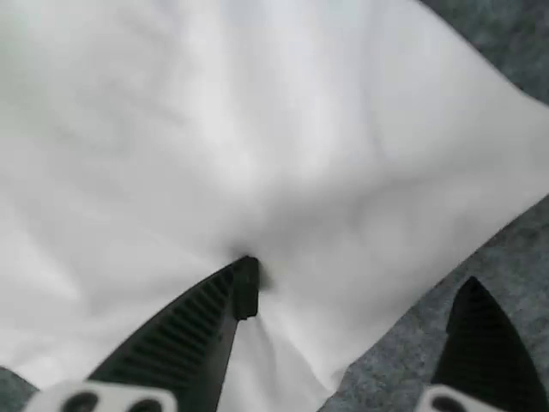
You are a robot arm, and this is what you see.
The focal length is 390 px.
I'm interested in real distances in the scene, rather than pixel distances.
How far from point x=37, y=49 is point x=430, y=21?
Around 9.4 centimetres.
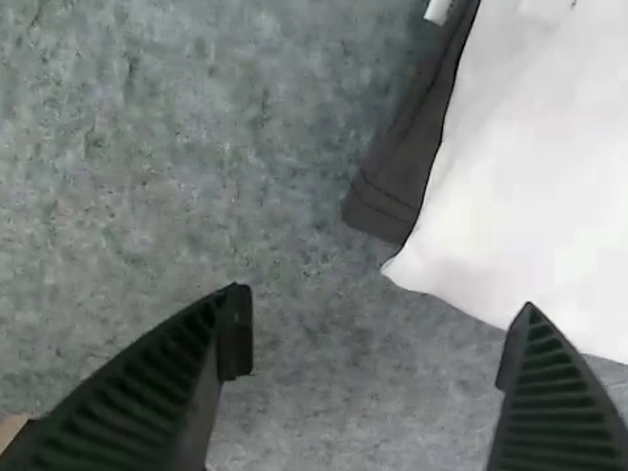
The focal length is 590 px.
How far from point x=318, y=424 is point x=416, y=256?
Around 10.6 centimetres.
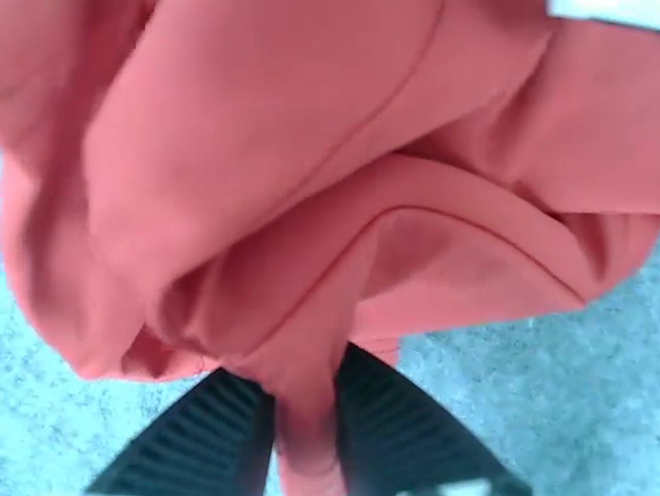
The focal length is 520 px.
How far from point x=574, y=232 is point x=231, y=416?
Around 10.0 centimetres.
